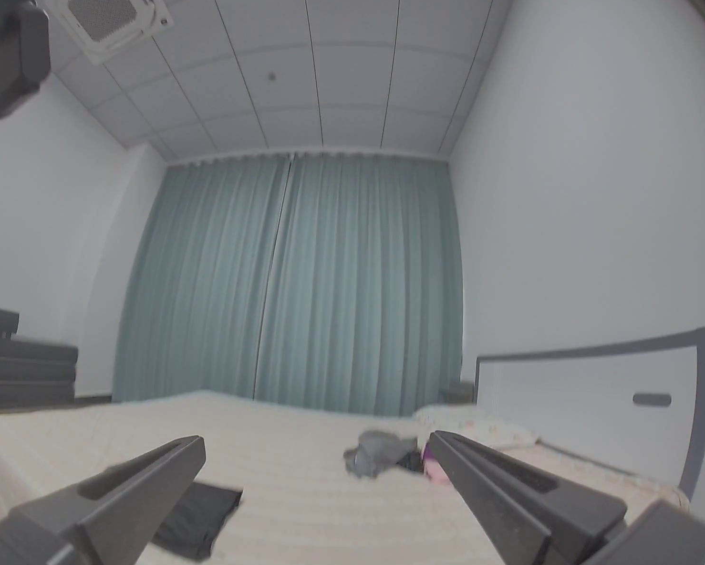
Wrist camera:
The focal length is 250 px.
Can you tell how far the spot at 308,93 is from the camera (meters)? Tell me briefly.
Around 1.89 meters.
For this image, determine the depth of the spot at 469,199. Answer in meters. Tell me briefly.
2.11 meters from the camera.
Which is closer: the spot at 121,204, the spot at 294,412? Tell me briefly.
The spot at 294,412 is in front.
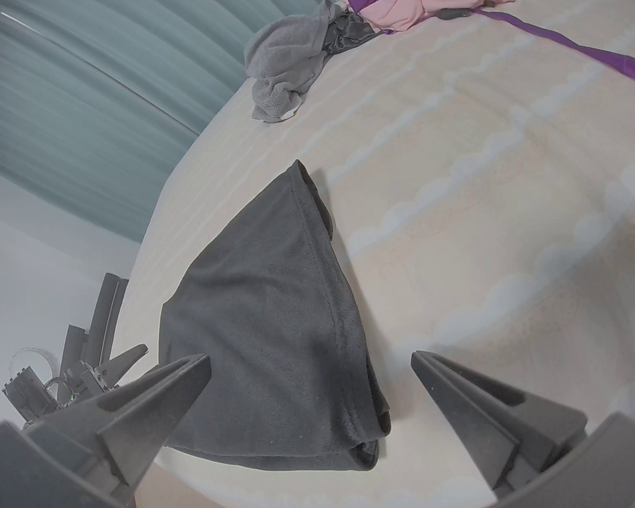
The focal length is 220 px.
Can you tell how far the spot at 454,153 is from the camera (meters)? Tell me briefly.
Around 0.13 meters.
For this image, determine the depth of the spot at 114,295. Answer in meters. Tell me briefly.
1.72 meters from the camera.
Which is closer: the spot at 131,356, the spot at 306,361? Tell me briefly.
The spot at 306,361 is in front.
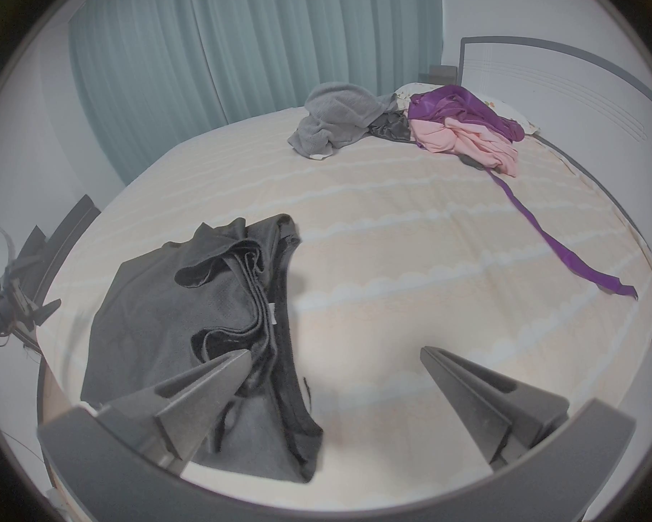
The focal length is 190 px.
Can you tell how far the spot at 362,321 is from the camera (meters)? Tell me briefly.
Around 0.13 meters.
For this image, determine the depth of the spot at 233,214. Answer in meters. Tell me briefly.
0.24 meters from the camera.
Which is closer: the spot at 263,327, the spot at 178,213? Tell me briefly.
The spot at 263,327 is in front.
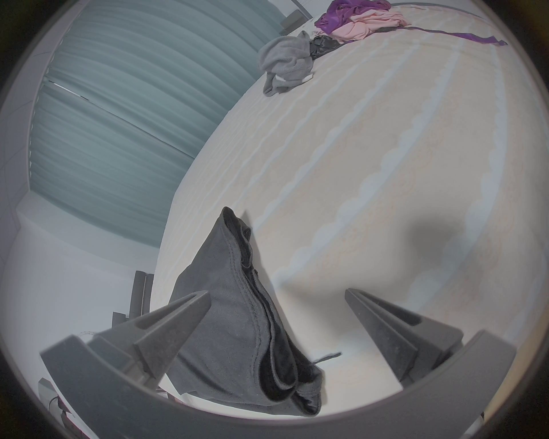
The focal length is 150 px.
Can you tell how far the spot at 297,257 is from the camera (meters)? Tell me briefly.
Around 0.12 meters.
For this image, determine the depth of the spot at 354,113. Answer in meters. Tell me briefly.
0.14 meters from the camera.
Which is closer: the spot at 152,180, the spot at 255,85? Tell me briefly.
The spot at 255,85 is in front.
